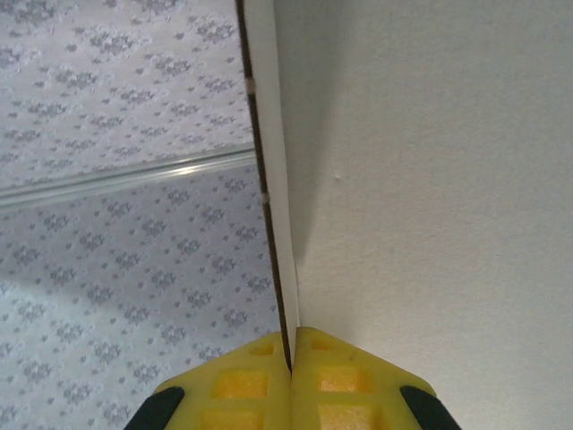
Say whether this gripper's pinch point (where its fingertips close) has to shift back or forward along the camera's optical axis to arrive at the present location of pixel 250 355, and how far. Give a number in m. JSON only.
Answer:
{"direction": "back", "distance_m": 0.017}

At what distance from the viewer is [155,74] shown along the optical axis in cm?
50.8

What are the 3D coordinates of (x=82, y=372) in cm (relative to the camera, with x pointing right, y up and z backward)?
(-40.2, -30.7, -67.8)

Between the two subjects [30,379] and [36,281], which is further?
[36,281]

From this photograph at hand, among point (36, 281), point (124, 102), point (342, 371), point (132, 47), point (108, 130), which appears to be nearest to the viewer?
point (342, 371)

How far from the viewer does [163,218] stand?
30.53 inches

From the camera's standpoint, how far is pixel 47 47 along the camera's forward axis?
0.414 m

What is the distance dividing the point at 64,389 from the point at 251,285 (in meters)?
0.407

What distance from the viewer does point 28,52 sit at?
415 millimetres

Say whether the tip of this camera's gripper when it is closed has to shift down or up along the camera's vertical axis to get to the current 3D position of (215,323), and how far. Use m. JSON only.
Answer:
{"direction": "down", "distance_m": 0.192}

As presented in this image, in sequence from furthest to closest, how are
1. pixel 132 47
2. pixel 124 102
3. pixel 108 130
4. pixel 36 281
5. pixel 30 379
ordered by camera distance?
1. pixel 36 281
2. pixel 30 379
3. pixel 108 130
4. pixel 124 102
5. pixel 132 47

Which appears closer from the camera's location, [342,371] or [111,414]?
[342,371]

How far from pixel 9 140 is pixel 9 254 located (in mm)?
282

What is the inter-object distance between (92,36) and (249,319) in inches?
22.24

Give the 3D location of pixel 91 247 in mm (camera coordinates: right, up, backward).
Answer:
(-418, -69, -740)

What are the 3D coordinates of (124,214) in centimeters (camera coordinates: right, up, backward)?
(-35.8, 0.2, -76.6)

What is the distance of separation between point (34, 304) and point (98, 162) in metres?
0.313

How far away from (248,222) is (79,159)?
1.189 ft

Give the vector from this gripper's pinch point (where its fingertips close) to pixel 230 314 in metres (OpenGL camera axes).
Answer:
(-0.122, -0.175, -0.646)

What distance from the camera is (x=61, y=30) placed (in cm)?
39.8

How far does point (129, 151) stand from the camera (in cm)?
70.3

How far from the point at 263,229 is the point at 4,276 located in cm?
53.8

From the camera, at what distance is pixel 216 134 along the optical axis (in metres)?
0.732

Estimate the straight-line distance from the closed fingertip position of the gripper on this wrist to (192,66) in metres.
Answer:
0.509

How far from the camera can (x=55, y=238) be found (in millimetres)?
735

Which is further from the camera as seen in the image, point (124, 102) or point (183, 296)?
point (183, 296)

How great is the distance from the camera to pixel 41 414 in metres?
0.652
